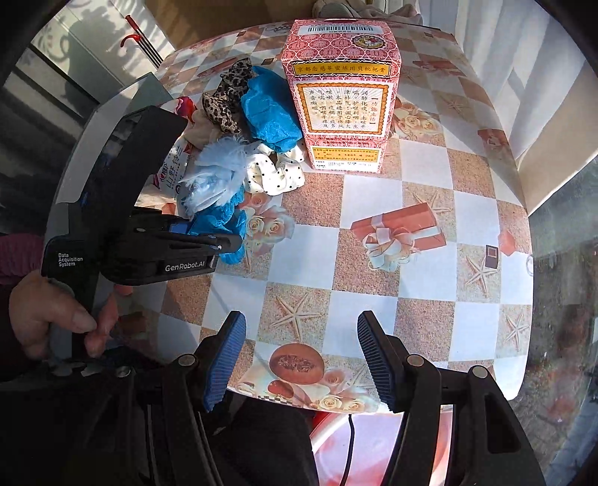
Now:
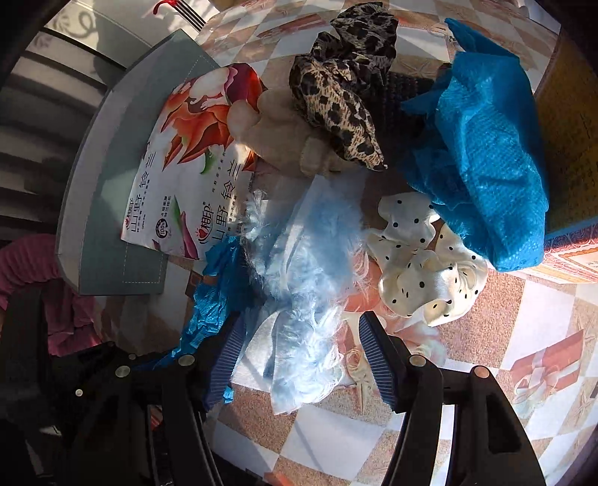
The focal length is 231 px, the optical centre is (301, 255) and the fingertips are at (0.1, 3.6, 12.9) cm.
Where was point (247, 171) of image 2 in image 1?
[186, 152]
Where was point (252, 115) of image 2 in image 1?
[189, 124]
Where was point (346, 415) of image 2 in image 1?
[240, 275]
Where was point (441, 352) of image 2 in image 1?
[290, 220]
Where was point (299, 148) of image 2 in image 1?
[208, 134]
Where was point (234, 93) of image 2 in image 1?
[181, 112]
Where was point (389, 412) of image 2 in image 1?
[266, 267]
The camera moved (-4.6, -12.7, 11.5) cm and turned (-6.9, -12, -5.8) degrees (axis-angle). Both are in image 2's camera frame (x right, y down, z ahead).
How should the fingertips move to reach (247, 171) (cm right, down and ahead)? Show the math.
Match in image 1: (186, 152)
Lens distortion: too large to triangulate
Depth by eye ≈ 16.5 cm
Right of the camera ≈ -4.1 cm
Down from the camera ≈ -6.5 cm
From the fingertips = (right, down, depth) − fingertips = (-4.1, -6.5, 16.5) − (0.1, 3.6, 12.9) = (-4.2, -10.1, 3.6) cm
Between the fingers? no
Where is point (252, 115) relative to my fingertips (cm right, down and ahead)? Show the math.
Match in image 1: (189, 124)
Lens distortion: too large to triangulate
Depth by eye ≈ 15.2 cm
Right of the camera ≈ -3.8 cm
Down from the camera ≈ -10.8 cm
From the fingertips = (right, down, depth) − fingertips = (-3.8, -10.8, 15.2) − (0.1, 3.6, 12.9) = (-3.9, -14.4, 2.3) cm
Between the fingers? no
